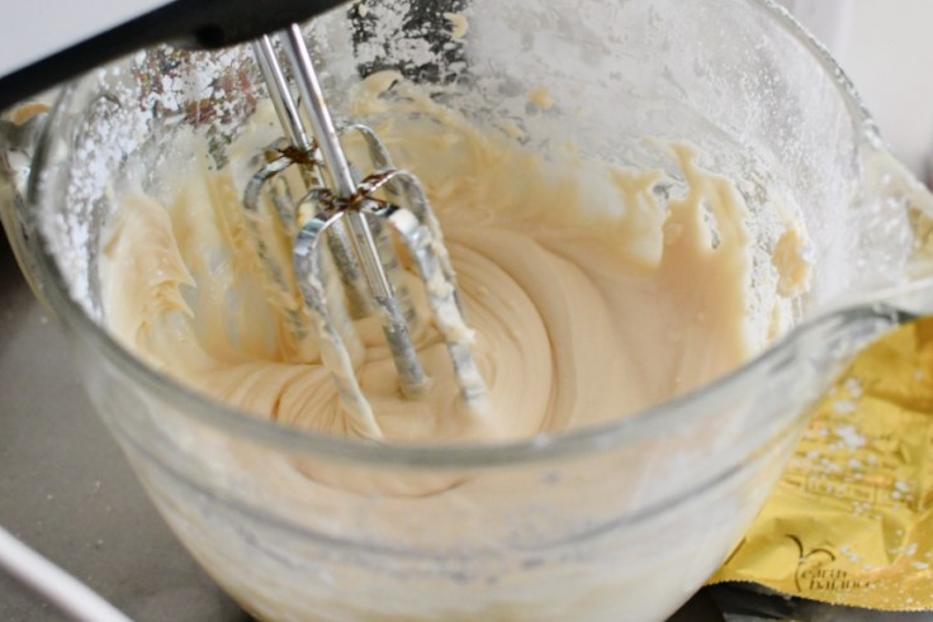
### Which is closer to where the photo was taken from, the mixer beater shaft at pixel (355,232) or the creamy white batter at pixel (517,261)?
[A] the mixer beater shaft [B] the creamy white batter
A

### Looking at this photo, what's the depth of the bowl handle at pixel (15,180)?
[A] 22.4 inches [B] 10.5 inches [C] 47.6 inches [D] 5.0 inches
A

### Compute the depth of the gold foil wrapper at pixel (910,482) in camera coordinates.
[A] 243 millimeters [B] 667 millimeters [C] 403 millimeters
B

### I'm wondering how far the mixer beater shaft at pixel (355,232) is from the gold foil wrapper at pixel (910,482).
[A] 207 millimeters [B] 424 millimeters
A

